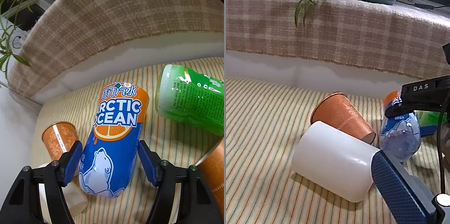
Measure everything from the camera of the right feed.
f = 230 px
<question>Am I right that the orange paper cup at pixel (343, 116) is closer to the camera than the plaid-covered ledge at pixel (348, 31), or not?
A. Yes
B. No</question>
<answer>A</answer>
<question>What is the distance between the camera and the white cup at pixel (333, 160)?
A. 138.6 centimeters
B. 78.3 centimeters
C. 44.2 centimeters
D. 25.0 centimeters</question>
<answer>D</answer>
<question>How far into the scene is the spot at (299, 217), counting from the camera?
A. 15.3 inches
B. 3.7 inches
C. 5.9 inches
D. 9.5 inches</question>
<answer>D</answer>
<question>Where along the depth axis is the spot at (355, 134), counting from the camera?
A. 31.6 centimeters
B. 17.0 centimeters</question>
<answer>A</answer>
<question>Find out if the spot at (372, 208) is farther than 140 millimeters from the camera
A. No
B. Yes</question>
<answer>B</answer>
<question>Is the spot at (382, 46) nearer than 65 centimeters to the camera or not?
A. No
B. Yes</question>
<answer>B</answer>
